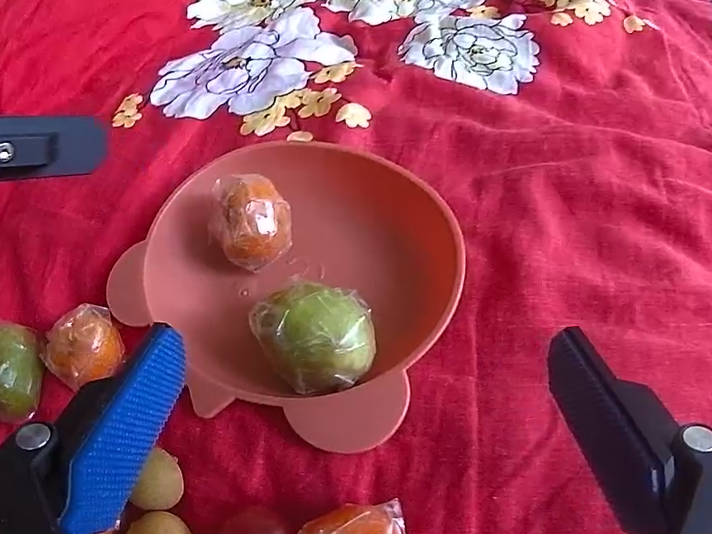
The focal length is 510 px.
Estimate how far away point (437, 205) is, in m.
0.231
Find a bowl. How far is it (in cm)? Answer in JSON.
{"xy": [373, 229], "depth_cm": 24.8}
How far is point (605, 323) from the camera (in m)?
0.192
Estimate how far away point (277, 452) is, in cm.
17.5
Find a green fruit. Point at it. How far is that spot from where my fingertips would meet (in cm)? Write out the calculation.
Where the fingertips would meet: pixel (368, 337), depth ≈ 12.9 cm
Green fruit: pixel (318, 337), depth ≈ 18.2 cm
Forward = object depth - fingertip depth = 18.2 - 12.9 = 5.3 cm
Right of the fingertips ≈ -1.8 cm
Down from the fingertips ≈ 1.5 cm
Distance = √(forward² + right² + down²) = √(5.3² + (-1.8)² + 1.5²) = 5.8 cm
